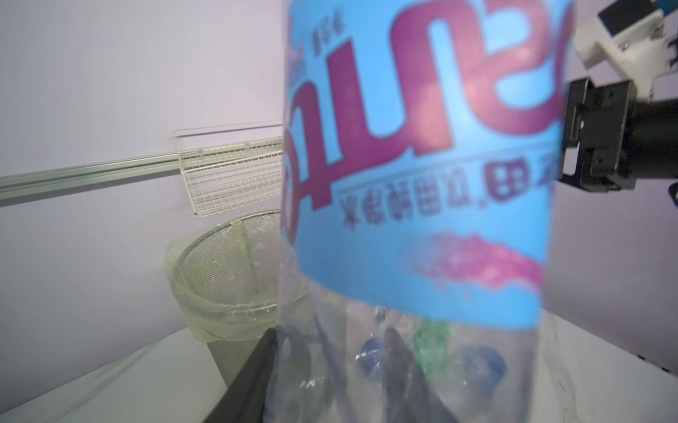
Would point (131, 328) be farther from the viewpoint than point (148, 150)? Answer yes or no.
Yes

Camera-to-point (582, 293) range? I need it in centimeters.
56.2 cm from the camera.

What's the depth to point (53, 250)? I need it in centimeters.
I'd say 45.1 cm.

